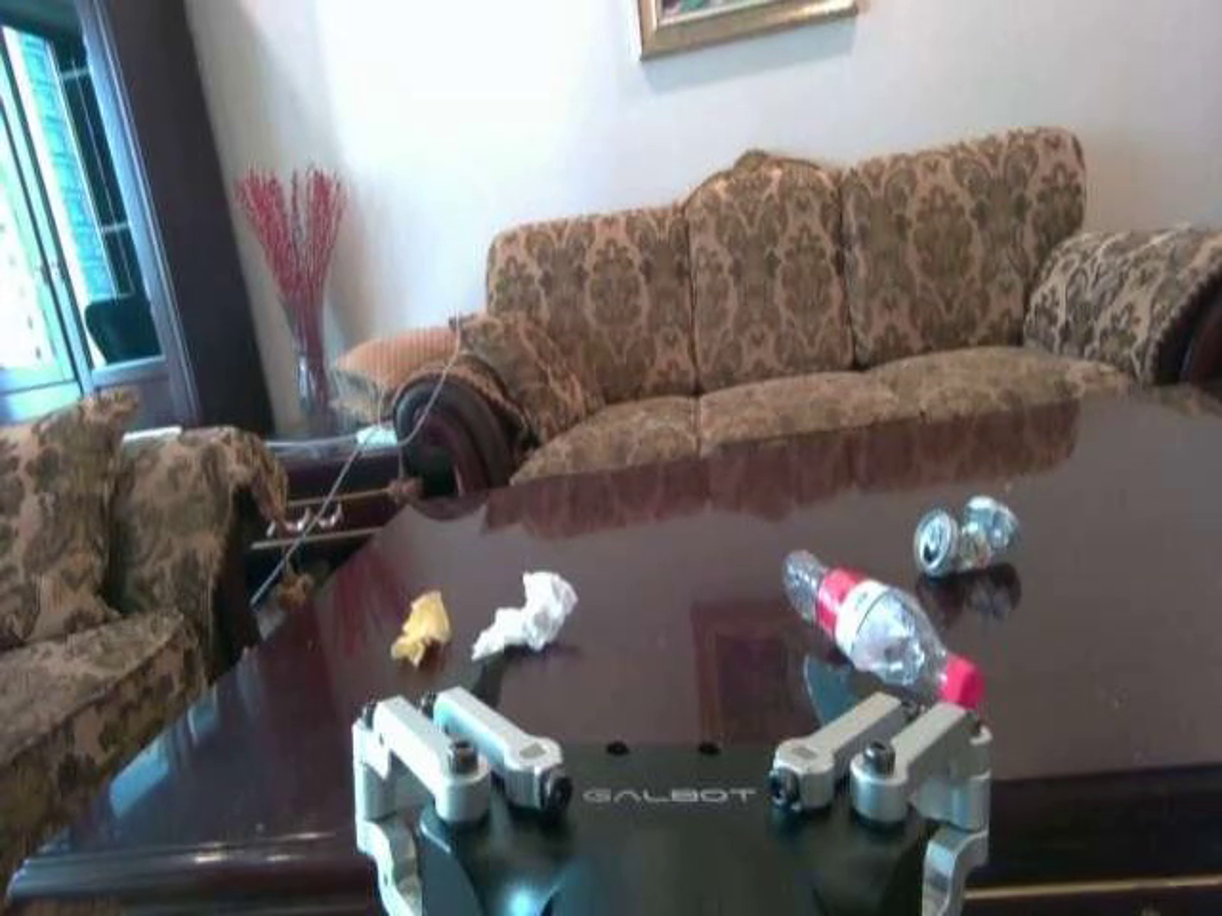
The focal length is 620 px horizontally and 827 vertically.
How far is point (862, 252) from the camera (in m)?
2.056
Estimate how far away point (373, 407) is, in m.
2.037
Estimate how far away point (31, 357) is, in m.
2.418
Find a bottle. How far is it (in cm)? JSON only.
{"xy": [875, 621], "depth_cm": 52.7}
